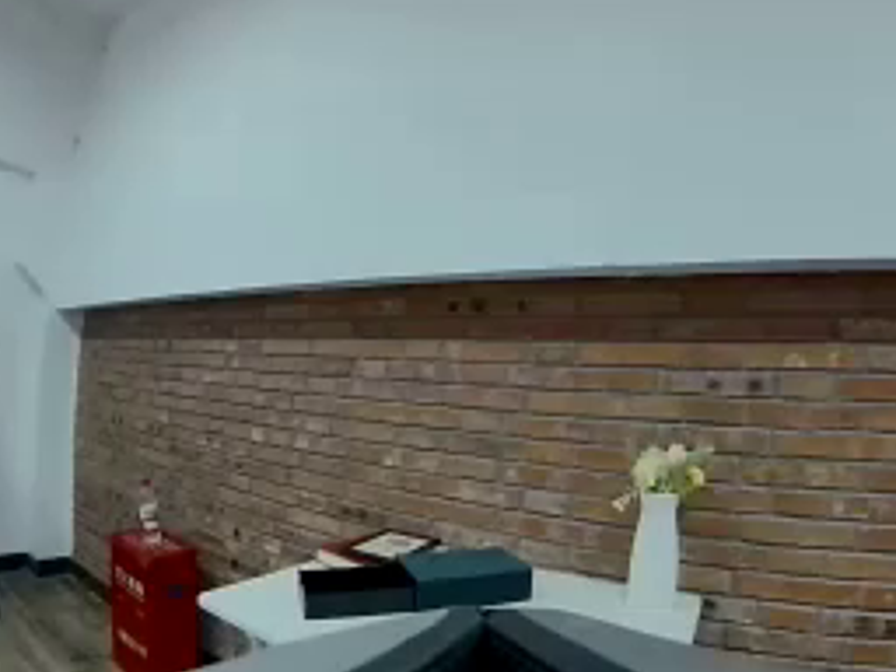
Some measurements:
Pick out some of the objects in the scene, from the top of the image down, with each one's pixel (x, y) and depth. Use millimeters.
white vase: [656, 537], 961 mm
dark teal box: [442, 579], 929 mm
small white table: [267, 610], 857 mm

